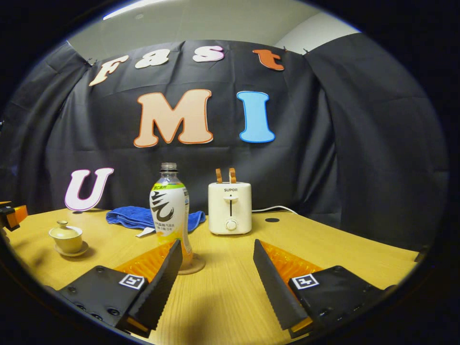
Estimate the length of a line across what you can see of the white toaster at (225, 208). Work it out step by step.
Real span ≈ 12.5 cm
Opposite edges: (208, 208), (251, 208)
Apparent span = 251 − 208 = 43 px
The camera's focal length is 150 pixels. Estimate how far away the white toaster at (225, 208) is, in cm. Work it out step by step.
Distance from the camera = focal length × real span ÷ apparent span = 150 × 12.5 ÷ 43 = 43.6 cm
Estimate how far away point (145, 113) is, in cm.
67.7
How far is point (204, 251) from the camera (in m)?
0.332
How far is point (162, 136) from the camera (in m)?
0.691
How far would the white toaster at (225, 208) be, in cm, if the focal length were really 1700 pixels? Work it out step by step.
Distance from the camera = focal length × real span ÷ apparent span = 1700 × 12.5 ÷ 43 = 494.2 cm
